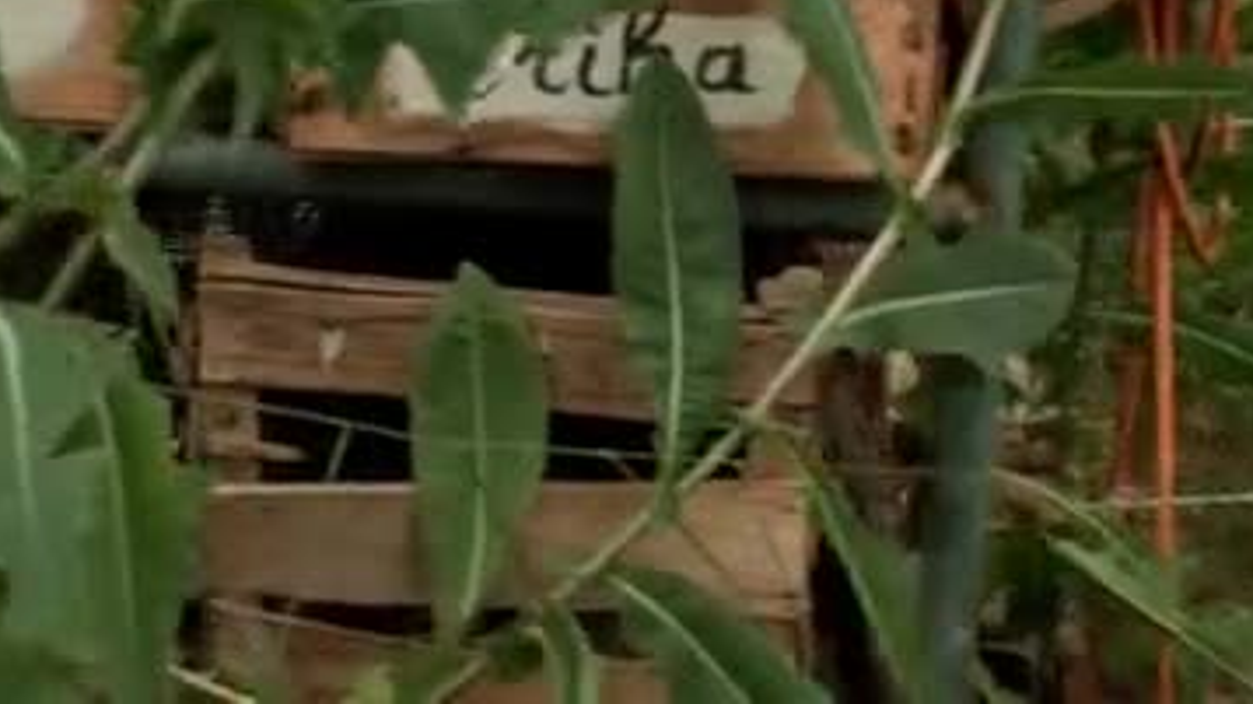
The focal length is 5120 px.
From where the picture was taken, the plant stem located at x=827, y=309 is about two hundred twenty-two centimetres away.
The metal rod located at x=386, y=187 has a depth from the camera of two hundred twenty-seven centimetres.
